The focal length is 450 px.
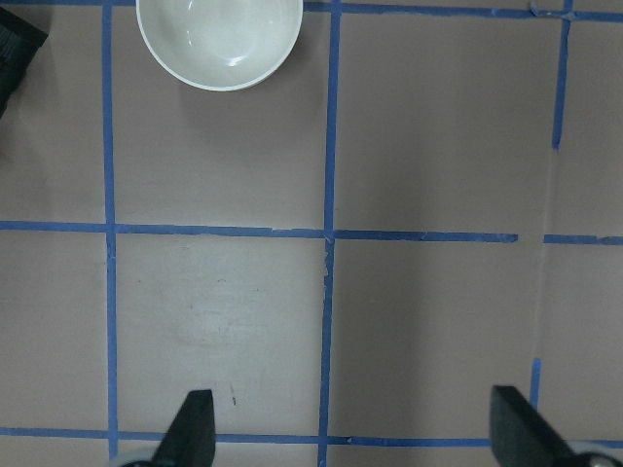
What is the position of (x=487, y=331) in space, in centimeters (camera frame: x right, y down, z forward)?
(19.5, 10.8, 50.8)

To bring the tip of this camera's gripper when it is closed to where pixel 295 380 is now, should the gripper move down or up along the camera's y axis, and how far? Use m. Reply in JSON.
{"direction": "down", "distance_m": 0.108}

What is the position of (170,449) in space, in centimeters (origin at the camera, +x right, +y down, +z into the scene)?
(-3.5, 5.3, 11.2)

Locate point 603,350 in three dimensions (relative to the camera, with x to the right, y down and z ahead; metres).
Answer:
(0.328, 0.131, 0.511)

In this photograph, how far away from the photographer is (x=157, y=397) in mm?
513

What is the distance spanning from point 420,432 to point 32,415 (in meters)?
0.445

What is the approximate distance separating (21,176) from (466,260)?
0.494 m

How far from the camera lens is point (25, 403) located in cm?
51.3

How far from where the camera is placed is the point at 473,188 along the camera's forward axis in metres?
0.492

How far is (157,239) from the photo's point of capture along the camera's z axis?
496 millimetres

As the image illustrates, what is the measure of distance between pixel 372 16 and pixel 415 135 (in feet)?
0.435

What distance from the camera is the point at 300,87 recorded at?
0.482 metres

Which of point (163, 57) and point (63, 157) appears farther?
point (63, 157)

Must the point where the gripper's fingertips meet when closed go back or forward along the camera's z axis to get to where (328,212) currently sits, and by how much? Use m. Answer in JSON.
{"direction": "forward", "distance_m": 0.334}

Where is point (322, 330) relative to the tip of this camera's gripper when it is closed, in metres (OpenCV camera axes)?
(-0.003, 0.049, 0.347)

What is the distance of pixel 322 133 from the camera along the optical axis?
486 mm

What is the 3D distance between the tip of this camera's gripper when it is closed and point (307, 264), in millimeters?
341

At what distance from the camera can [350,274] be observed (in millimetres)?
501

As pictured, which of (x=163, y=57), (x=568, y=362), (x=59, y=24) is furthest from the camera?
(x=568, y=362)

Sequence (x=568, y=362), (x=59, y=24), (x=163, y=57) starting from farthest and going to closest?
1. (x=568, y=362)
2. (x=59, y=24)
3. (x=163, y=57)

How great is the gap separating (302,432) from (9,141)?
45.5cm

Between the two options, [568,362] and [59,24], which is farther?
[568,362]

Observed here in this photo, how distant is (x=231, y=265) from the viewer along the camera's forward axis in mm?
499

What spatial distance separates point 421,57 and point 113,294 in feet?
1.383

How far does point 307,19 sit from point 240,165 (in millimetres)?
169

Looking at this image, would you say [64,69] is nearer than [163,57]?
No

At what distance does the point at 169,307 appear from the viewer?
0.503 meters
